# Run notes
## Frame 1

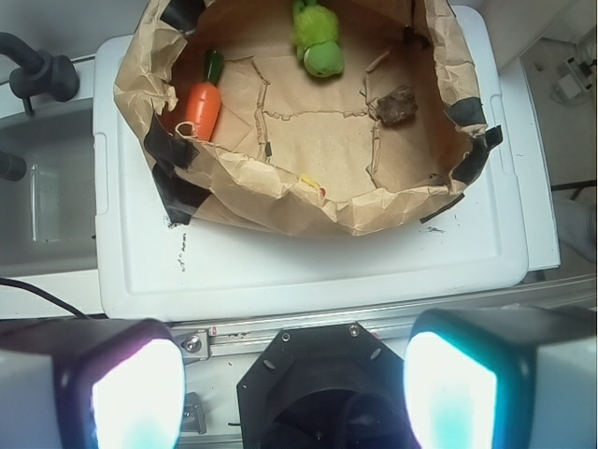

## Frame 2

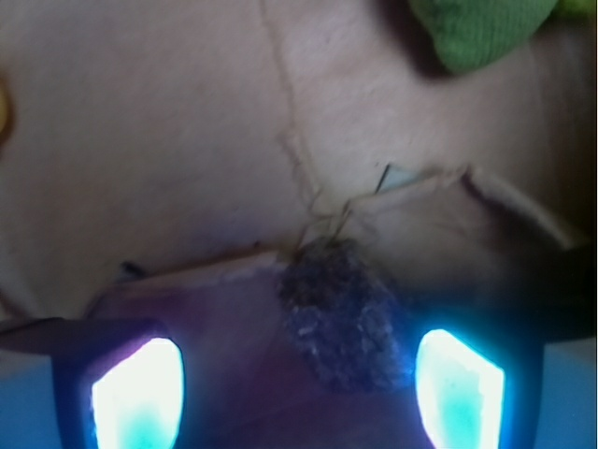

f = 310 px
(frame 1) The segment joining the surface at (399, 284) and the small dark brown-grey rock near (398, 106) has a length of 16.5 centimeters.
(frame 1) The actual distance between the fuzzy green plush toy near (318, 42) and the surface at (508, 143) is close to 21.5 centimeters.
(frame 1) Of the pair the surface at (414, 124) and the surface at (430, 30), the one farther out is the surface at (414, 124).
